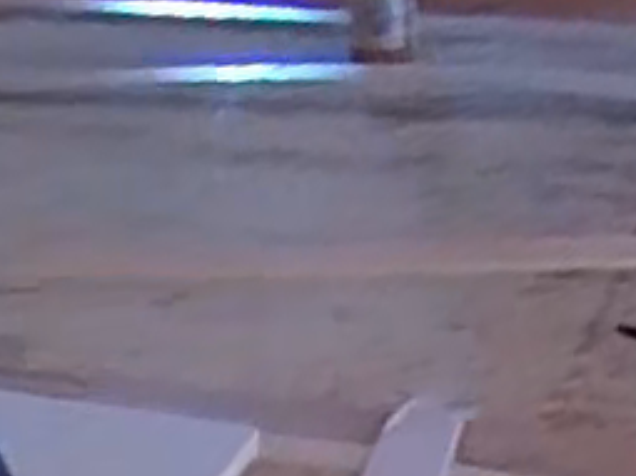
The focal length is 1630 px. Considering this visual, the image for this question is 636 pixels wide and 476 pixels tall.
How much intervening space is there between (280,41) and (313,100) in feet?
0.688

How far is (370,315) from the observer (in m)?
1.395

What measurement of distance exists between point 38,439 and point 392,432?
0.851 feet

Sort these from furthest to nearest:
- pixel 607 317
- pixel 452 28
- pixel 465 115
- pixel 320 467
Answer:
pixel 452 28 → pixel 465 115 → pixel 607 317 → pixel 320 467

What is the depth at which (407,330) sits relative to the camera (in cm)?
139.0

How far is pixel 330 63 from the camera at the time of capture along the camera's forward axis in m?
2.050

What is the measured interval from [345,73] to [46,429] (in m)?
0.921

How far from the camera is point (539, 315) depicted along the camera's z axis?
1411 millimetres

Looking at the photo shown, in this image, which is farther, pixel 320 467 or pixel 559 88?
pixel 559 88

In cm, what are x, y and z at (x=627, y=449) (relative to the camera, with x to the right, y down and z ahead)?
(22.8, 15.7, 120.3)

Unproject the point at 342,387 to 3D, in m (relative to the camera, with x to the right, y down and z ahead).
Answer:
(0.020, 0.119, 1.296)

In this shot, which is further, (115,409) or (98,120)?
(98,120)

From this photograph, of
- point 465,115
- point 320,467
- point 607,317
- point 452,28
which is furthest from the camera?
point 452,28

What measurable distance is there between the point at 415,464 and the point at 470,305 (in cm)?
30.3

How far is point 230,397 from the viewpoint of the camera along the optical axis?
1.277m

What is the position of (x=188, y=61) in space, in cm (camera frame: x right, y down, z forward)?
(-16.8, -22.9, 210.5)

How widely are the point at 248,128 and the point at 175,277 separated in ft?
1.510

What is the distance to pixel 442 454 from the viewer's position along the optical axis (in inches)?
46.55

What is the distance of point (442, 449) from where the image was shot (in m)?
1.187

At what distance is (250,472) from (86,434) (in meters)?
0.128

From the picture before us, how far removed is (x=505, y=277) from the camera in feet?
4.891

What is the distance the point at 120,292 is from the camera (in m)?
1.466

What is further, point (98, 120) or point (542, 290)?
point (98, 120)
